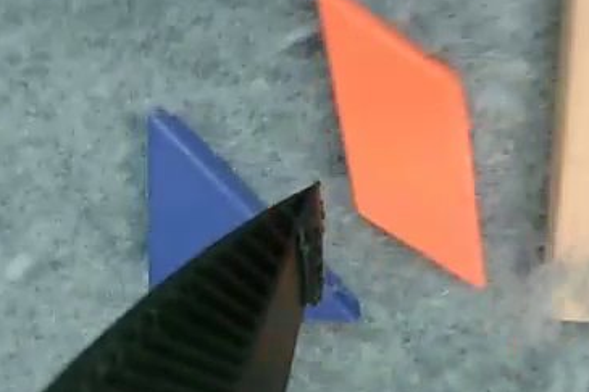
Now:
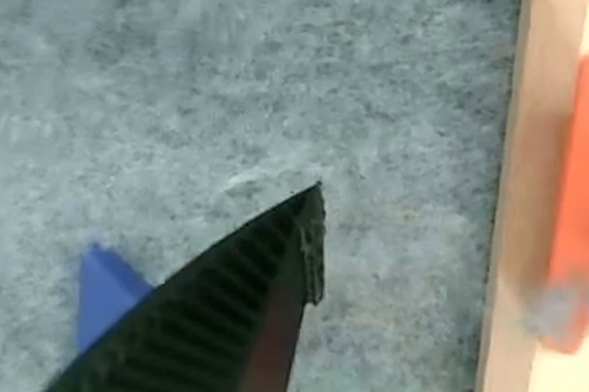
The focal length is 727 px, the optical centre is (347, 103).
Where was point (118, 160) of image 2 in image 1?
[178, 24]
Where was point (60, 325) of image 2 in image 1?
[129, 202]
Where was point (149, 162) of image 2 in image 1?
[209, 24]
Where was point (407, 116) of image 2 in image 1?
out of view
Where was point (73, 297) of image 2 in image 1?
[140, 172]
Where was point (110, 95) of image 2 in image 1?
out of view
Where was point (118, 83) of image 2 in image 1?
out of view
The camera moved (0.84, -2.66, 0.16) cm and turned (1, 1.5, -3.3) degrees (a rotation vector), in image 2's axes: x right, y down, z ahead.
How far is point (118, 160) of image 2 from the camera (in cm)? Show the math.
Same point in image 1: (178, 24)
Lens distortion: small
Without the rotation = (178, 24) rotated by (-1, -1.5, 3.3) degrees = (163, 26)
Shift in y = 26 − 160 = -134 px
Pixels from centre = 26 − 103 = -77 px
Depth = (focal length × move down − pixels from centre × move ahead) ÷ shift = (727 × (-2.66) − (-77) × 0.16) ÷ (-134) = (-1933.82 − (-12.32)) ÷ (-134) = -1921.5 ÷ (-134) = 14.3 cm
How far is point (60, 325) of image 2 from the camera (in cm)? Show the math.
Same point in image 1: (129, 202)
Lens distortion: small
Without the rotation = (129, 202) rotated by (-1, -1.5, 3.3) degrees = (102, 202)
Shift in y = 202 − 325 = -123 px
Pixels from centre = 202 − 103 = 99 px
Depth = (focal length × move down − pixels from centre × move ahead) ÷ shift = (727 × (-2.66) − 99 × 0.16) ÷ (-123) = (-1933.82 − 15.84) ÷ (-123) = -1949.66 ÷ (-123) = 15.9 cm
